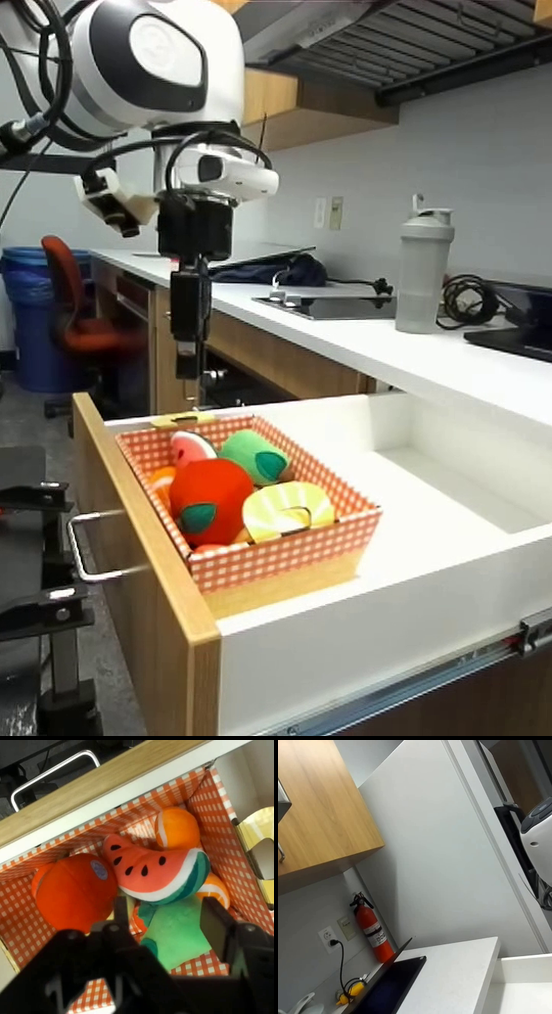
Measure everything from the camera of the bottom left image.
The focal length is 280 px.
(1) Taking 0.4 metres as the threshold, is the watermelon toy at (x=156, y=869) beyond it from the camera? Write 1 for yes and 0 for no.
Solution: 0
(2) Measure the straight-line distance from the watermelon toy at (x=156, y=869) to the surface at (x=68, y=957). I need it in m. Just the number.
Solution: 0.151
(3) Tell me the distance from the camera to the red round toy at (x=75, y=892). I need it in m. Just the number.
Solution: 0.245
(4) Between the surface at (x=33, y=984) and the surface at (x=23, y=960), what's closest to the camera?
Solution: surface at (x=33, y=984)
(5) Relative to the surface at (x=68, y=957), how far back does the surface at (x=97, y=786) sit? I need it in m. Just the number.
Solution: 0.106
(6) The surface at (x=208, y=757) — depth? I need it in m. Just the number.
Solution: 0.209
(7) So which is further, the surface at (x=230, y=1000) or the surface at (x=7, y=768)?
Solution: surface at (x=7, y=768)
